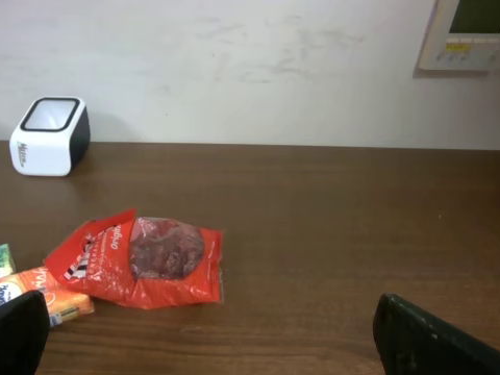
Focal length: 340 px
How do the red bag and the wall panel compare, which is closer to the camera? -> red bag
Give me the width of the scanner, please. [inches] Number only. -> 4.8
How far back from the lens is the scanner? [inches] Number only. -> 19.2
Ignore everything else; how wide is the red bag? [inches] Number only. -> 3.3
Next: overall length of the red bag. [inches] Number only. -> 5.6
